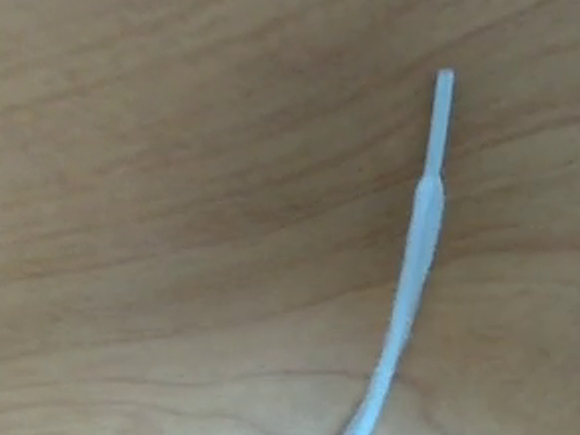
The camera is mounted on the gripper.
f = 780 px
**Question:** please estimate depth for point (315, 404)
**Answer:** 14.6cm

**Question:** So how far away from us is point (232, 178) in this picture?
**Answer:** 14.8cm

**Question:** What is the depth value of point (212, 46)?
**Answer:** 14.7cm

